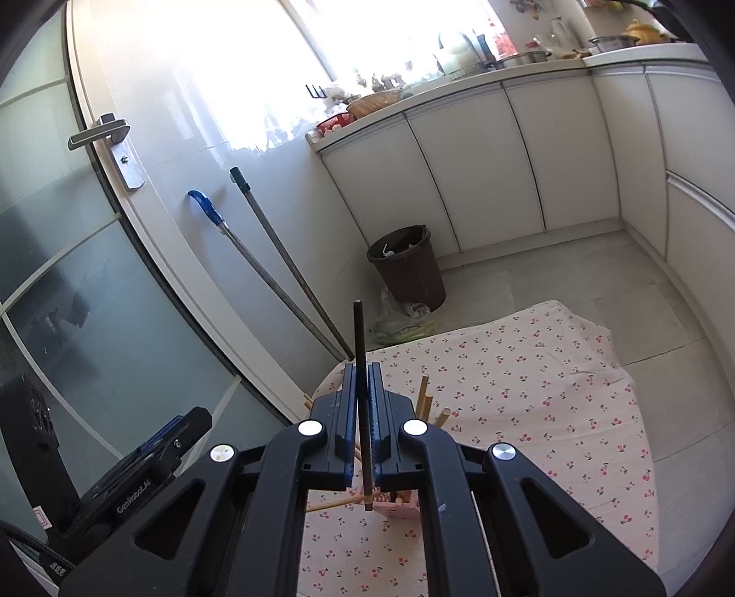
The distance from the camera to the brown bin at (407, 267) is 99 cm.
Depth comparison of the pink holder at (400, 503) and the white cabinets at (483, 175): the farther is the white cabinets.
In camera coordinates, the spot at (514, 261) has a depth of 110 cm.
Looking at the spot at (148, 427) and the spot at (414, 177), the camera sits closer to the spot at (148, 427).
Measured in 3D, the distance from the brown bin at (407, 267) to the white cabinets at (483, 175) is 48 cm.
